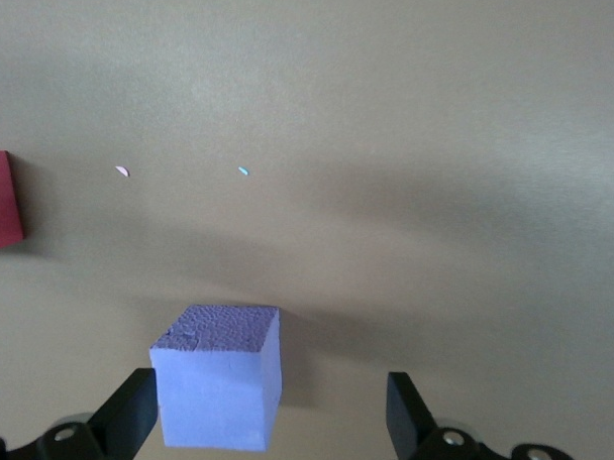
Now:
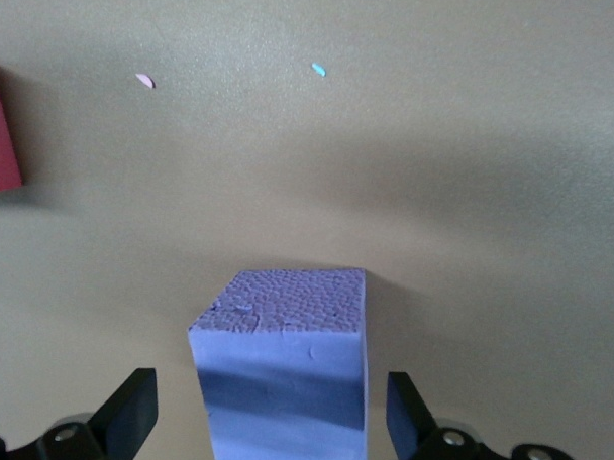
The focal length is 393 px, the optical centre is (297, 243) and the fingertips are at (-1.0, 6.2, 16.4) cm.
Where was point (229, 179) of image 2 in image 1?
[182, 240]
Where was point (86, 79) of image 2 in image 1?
[78, 166]
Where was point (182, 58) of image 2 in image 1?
[149, 157]
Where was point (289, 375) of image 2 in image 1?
[216, 380]
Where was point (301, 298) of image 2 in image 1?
[229, 327]
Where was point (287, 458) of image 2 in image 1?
[214, 438]
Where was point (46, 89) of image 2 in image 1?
[48, 172]
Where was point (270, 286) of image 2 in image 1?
[209, 318]
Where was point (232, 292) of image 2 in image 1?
[182, 321]
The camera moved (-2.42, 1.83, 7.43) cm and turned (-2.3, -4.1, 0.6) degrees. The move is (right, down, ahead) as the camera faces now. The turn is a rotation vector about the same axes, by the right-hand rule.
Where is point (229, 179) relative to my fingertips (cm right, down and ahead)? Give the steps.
Match in image 1: (182, 240)
Lens distortion: small
With the camera's turn undone = (182, 240) rotated by (2.3, 4.1, -0.6) degrees = (212, 225)
Disparity in y = 225 - 179 = 46 px
Pixels from centre = 225 - 243 = -18 px
Depth = (focal length * move down - pixels from centre * move ahead) / disparity = (393 * 1.83 - (-18) * 7.43) / 46 = (719.19 - (-133.74)) / 46 = 852.93 / 46 = 18.5 cm
Right of the camera = (x - centre x) * depth / focal length = (229 - 297) * 18.5 / 393 = -3.2 cm
Down from the camera = (y - centre y) * depth / focal length = (179 - 243) * 18.5 / 393 = -3.0 cm
Offset = (right, down, depth) - fingertips = (-3.2, -3.0, 18.5) - (-1.0, 6.2, 16.4) = (-2.2, -9.2, 2.1) cm
Would the fingertips close on that exact spot? no
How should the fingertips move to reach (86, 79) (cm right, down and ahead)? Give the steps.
Match in image 1: (78, 166)
Lens distortion: small
With the camera's turn undone = (78, 166) rotated by (2.3, 4.1, -0.6) degrees = (111, 155)
Disparity in y = 155 - 79 = 76 px
Pixels from centre = 155 - 243 = -88 px
Depth = (focal length * move down - pixels from centre * move ahead) / disparity = (393 * 1.83 - (-88) * 7.43) / 76 = (719.19 - (-653.84)) / 76 = 1373.03 / 76 = 18.1 cm
Right of the camera: about -9.9 cm
Down from the camera: about -7.6 cm
Offset = (right, down, depth) - fingertips = (-9.9, -7.6, 18.1) - (-1.0, 6.2, 16.4) = (-8.9, -13.8, 1.7) cm
Would the fingertips close on that exact spot? no
